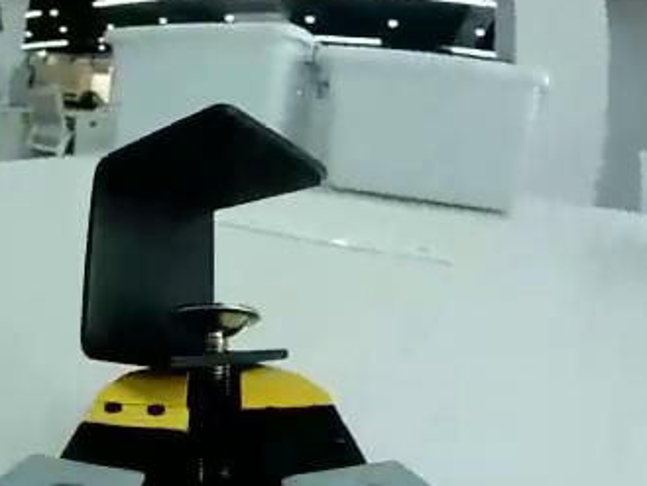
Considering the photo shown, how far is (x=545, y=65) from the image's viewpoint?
89.73 inches

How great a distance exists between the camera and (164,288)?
0.116 meters

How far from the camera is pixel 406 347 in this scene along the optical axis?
0.788 ft

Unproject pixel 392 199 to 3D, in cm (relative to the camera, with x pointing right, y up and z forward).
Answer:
(11.8, 7.0, 69.8)

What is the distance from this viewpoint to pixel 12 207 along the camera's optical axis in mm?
359

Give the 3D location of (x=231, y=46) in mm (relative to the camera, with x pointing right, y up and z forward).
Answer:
(-150, 336, 642)

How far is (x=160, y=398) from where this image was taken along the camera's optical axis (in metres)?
0.084

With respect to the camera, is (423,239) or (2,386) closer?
(2,386)

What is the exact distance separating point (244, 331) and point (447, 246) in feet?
0.931

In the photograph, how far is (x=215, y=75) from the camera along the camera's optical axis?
2.200ft

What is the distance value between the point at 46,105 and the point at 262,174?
3.346m

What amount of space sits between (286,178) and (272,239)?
0.300 m

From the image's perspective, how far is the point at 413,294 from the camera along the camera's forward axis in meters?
0.319

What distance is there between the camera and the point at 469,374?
21.4 cm

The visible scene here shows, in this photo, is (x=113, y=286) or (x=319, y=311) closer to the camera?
(x=113, y=286)

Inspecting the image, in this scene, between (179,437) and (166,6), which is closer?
(179,437)

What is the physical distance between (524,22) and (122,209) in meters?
2.896

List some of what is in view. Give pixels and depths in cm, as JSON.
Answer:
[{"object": "white desk", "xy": [518, 359], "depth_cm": 22.9}, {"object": "black fixed fixture", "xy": [174, 243], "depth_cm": 12.3}]
